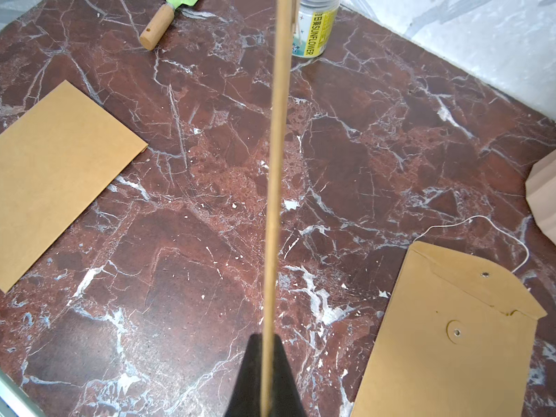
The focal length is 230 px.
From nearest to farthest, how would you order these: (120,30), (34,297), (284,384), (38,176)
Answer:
(284,384) → (34,297) → (38,176) → (120,30)

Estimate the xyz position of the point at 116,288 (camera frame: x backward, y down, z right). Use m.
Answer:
(-0.268, 0.090, -0.195)

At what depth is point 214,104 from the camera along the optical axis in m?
0.36

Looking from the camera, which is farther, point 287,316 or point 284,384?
point 287,316

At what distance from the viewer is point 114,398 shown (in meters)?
0.24

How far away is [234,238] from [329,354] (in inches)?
6.75

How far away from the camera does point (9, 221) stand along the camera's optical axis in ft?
0.90

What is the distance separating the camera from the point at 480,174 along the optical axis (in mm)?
374

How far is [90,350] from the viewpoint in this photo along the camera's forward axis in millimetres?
248

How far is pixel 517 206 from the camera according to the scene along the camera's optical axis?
365 mm

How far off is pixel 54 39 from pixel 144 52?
14.9 centimetres

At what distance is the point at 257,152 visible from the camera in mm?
343

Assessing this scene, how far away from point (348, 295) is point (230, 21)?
0.46m

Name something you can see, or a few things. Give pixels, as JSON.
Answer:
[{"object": "file bag", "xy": [276, 180]}]

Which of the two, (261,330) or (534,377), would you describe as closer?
(261,330)

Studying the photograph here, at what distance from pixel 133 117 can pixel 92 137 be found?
6.1cm

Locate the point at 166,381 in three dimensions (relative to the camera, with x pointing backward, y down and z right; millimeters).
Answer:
(-249, 177, -123)

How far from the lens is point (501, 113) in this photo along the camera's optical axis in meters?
0.41
